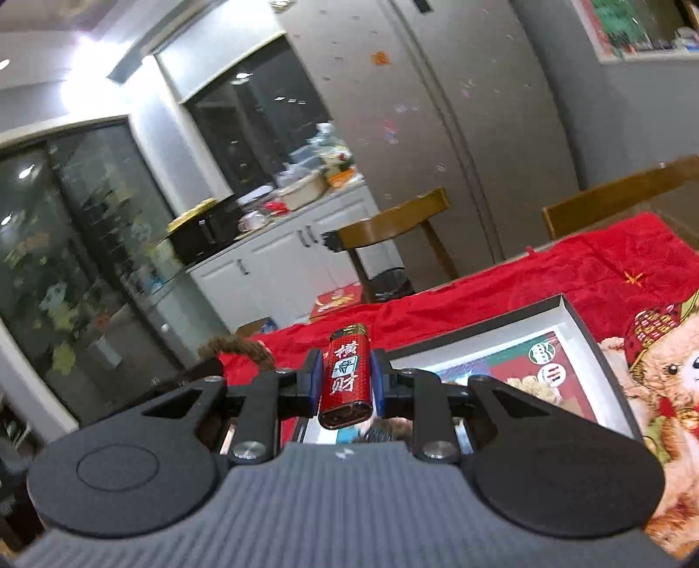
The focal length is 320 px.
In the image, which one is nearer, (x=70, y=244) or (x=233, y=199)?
(x=70, y=244)

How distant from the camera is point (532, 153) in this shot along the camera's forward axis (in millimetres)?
1131

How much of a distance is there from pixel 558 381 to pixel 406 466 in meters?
0.29

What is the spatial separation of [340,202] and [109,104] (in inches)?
77.14

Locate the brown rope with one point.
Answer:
[238,347]

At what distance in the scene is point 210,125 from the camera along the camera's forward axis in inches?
81.57

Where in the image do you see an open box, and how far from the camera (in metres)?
(572,318), 0.285 metres

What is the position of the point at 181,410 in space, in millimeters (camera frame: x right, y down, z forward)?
(-45, 36, 75)

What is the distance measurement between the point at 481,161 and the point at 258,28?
1.70 m

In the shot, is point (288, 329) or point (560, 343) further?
point (288, 329)

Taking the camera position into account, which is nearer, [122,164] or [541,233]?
[541,233]

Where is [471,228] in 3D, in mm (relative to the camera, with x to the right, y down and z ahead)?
(540, -212, 1323)

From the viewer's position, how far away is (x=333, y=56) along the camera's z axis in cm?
107.0

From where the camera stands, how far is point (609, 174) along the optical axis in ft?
3.09

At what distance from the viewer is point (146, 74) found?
1.79m

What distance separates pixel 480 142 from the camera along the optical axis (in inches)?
45.48

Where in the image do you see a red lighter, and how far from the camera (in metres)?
(347, 375), 0.115 metres

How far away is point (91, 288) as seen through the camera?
1.43 meters

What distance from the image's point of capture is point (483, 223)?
1.30m

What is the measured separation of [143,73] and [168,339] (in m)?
2.02
